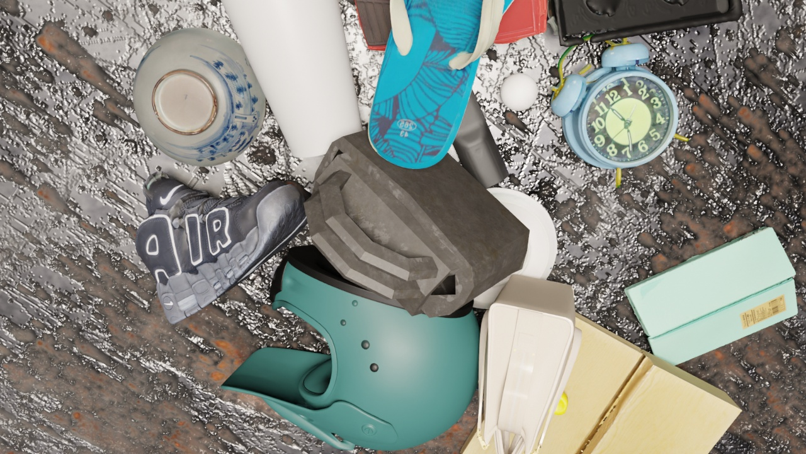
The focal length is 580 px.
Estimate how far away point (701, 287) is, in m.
0.690
